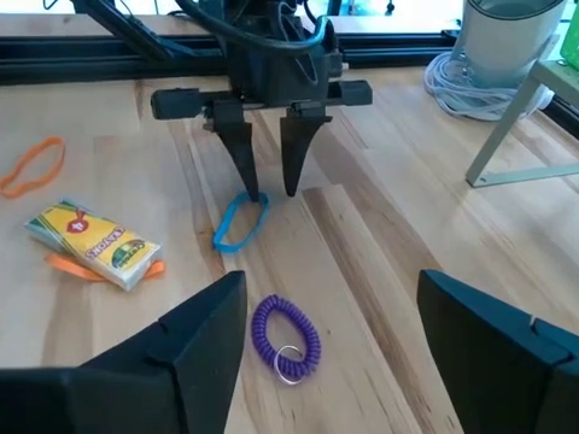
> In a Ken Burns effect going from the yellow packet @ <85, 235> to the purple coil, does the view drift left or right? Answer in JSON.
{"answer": "right"}
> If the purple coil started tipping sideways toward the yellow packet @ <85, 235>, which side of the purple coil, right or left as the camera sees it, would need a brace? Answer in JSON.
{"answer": "left"}
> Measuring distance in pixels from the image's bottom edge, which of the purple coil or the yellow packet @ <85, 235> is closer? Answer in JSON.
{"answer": "the purple coil"}
